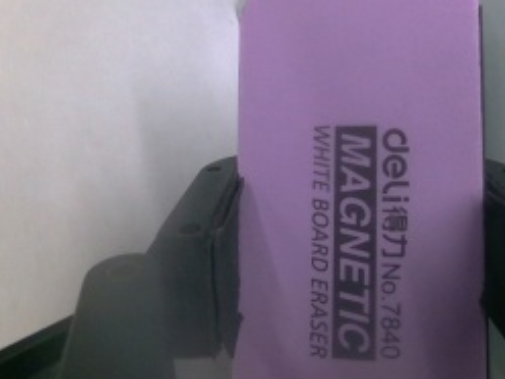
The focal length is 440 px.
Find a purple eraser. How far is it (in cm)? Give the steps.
Location: (361, 337)
Opposite edges: (245, 189), (481, 189)
Apparent size = 481 - 245 = 236 px
True size ≈ 4.2 cm
Distance = focal length · true size / apparent size = 440 · 4.2 / 236 = 7.8 cm
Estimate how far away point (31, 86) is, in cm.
14.2
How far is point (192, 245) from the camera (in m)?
0.066
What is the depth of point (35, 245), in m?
0.122
